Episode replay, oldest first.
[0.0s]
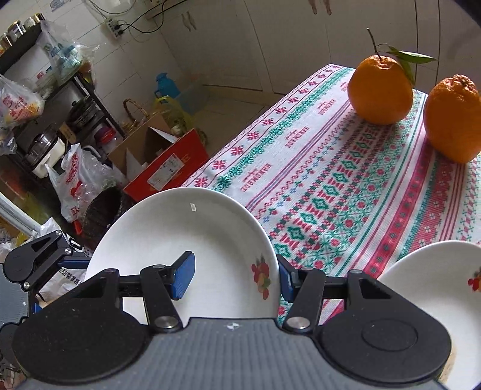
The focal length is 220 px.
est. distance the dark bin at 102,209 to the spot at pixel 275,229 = 92.1 cm.
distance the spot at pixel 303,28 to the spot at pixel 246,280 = 100.5 cm.
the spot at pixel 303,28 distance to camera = 68.9 cm.
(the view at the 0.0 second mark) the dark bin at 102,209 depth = 87.4 cm.
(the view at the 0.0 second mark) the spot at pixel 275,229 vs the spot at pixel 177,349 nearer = The spot at pixel 177,349.
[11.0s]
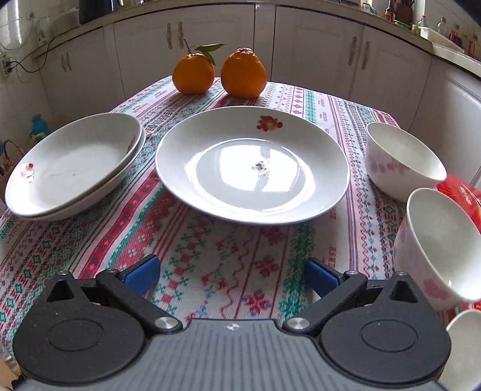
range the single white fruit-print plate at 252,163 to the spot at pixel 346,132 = 18.4 cm.
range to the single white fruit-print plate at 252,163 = 23.8 cm.
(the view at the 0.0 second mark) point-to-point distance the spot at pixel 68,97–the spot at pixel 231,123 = 112.9 cm.
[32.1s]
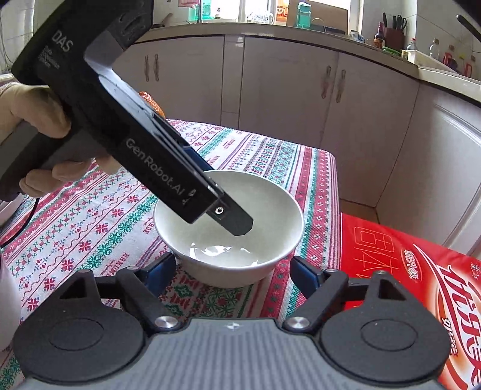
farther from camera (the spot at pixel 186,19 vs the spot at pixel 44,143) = The spot at pixel 186,19.
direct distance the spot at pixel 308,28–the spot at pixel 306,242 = 114.8 cm.
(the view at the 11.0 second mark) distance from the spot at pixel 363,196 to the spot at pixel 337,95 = 90.2 cm.
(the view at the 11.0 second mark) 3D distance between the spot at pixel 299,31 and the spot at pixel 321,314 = 103.5 cm.
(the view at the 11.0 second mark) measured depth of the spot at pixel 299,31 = 70.1 cm.
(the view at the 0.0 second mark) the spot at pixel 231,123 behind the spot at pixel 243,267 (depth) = 113.6 cm.
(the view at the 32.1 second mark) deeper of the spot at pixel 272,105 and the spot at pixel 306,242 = The spot at pixel 272,105.
